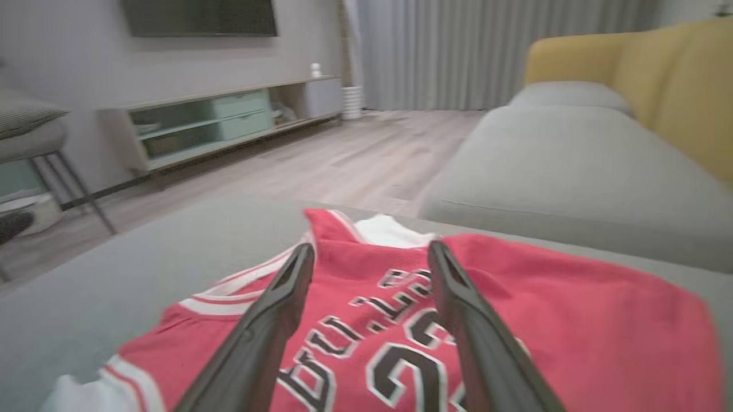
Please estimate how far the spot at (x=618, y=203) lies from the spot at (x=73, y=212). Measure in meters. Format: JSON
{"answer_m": 2.426}
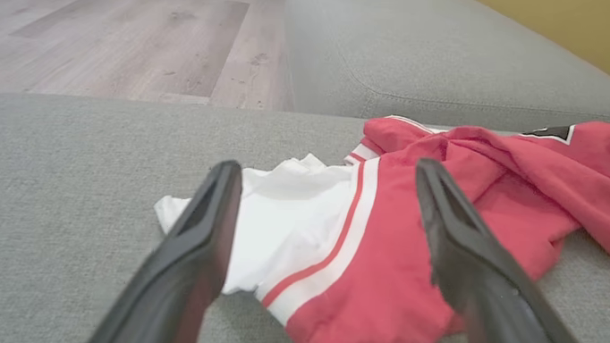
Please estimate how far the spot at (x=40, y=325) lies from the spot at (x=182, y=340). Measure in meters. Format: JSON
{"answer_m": 0.166}
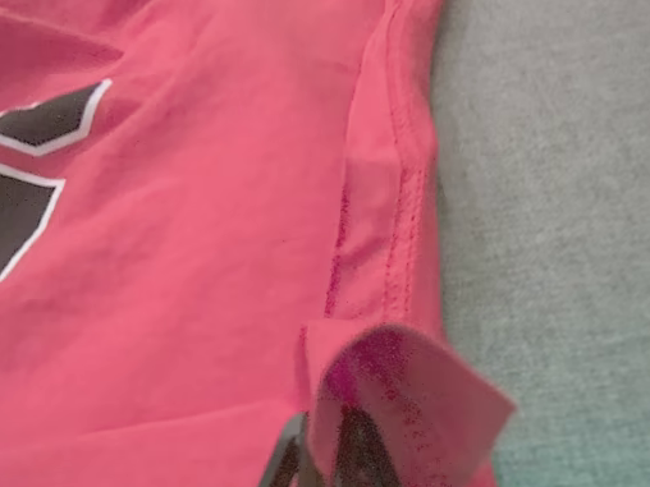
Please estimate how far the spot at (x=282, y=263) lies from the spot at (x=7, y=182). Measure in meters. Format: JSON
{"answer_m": 0.099}
